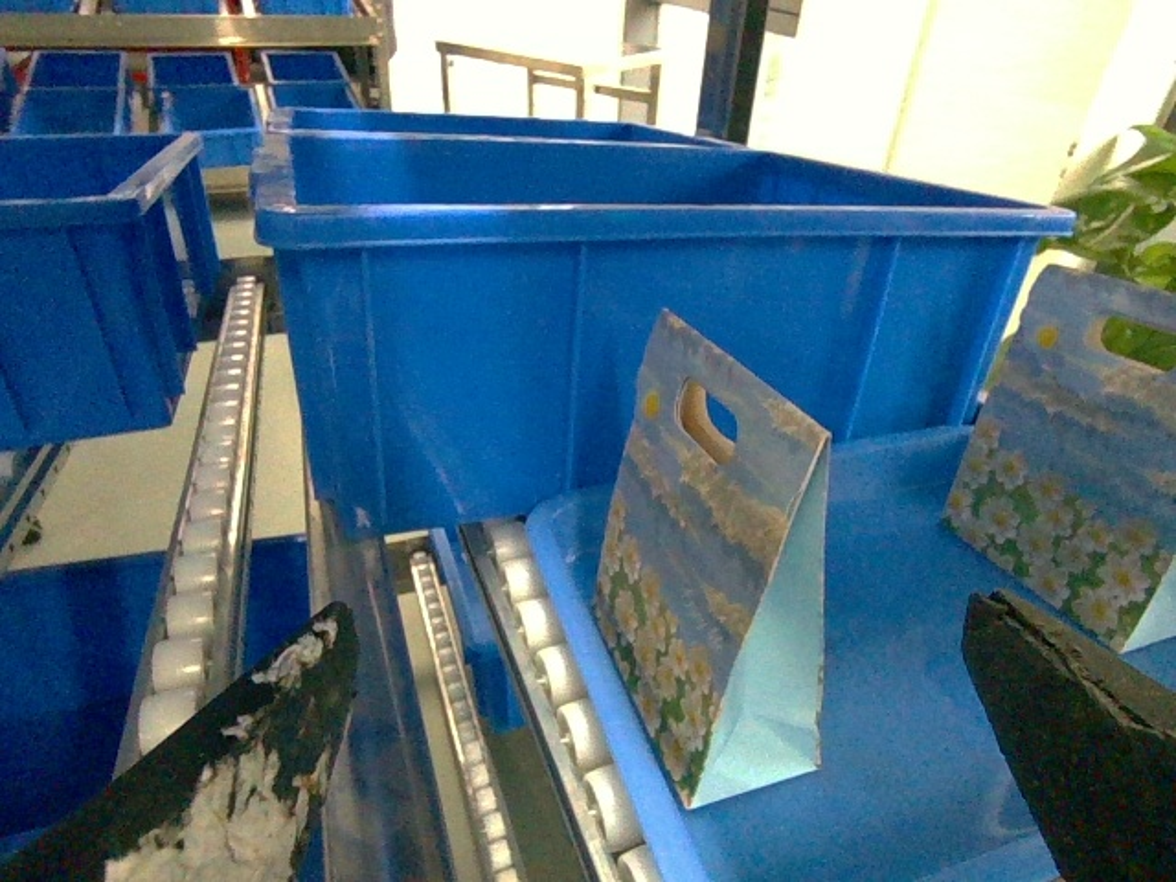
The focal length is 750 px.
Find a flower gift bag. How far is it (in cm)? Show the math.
Location: (708, 605)
Edges: (703, 804), (717, 348)
Span in the image = √((717 - 703)² + (804 - 348)²) = 456 px
Real span ≈ 16.4 cm
Distance from the camera = focal length × real span / span in the image = 750 × 16.4 / 456 = 27.0 cm
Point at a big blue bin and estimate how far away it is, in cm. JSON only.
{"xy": [474, 285], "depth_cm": 34.2}
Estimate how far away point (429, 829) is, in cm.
24.7
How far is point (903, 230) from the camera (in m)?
0.422
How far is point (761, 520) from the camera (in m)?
0.232
